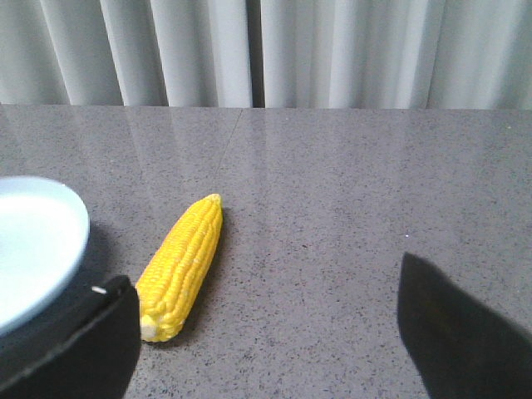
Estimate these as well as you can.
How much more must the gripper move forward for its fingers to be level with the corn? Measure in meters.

0.173 m.

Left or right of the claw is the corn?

Left.

